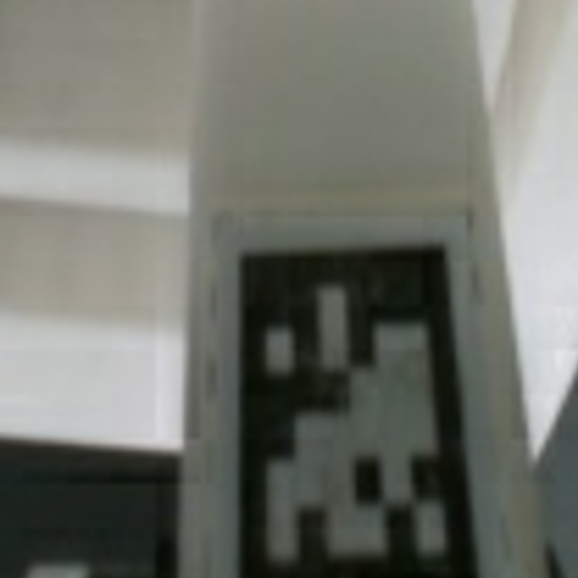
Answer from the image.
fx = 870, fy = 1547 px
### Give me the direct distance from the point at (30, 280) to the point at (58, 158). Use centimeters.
1.6 cm

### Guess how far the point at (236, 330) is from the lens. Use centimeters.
7.9 cm

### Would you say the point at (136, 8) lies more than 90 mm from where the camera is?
Yes

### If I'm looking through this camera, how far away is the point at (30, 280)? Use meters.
0.146 m

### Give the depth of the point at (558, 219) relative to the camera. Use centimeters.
13.6 cm

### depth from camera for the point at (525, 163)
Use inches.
5.1 in

